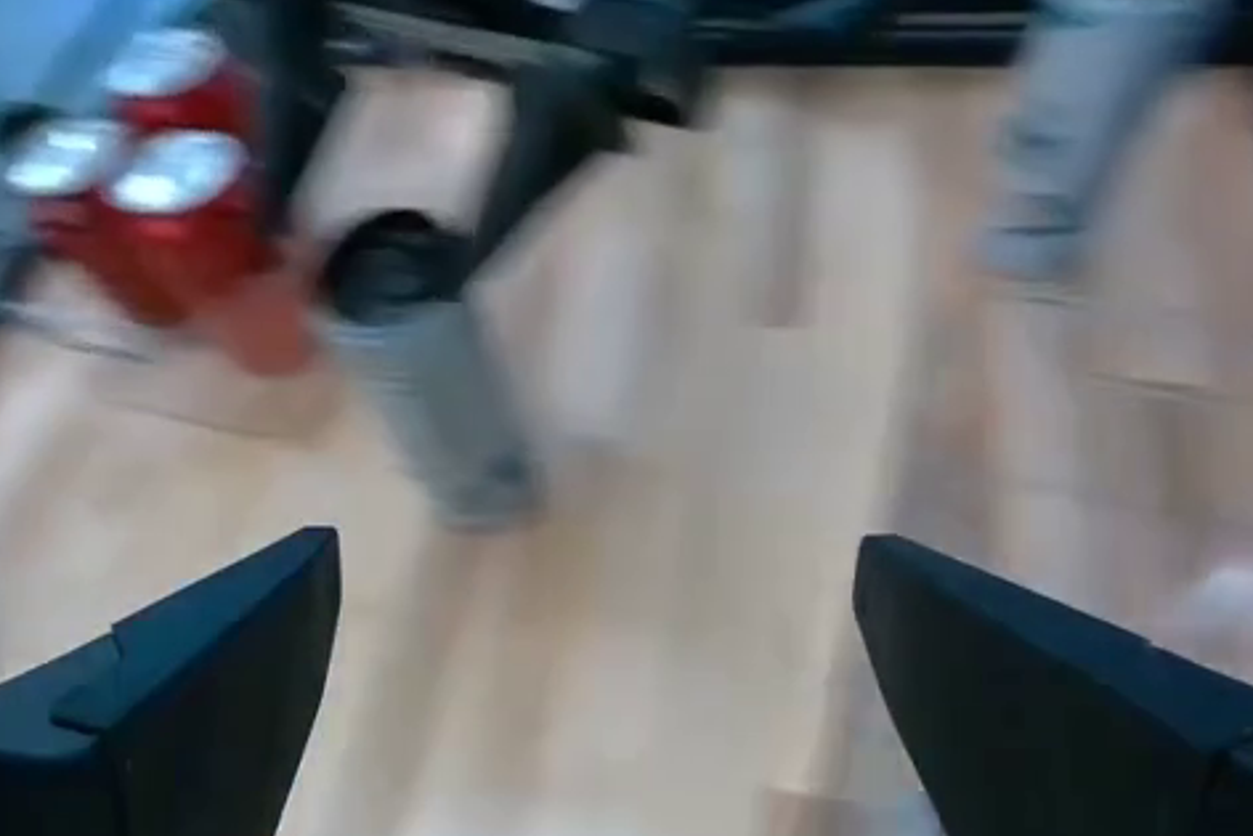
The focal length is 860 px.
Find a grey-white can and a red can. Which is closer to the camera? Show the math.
Grey-white can: at (399, 325), depth ≈ 28.2 cm
Red can: at (70, 152), depth ≈ 41.3 cm
Compare the depths: 28.2 < 41.3
Closer: grey-white can
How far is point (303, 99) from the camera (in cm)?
29.5
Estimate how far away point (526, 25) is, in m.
0.27
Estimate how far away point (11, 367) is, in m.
0.52
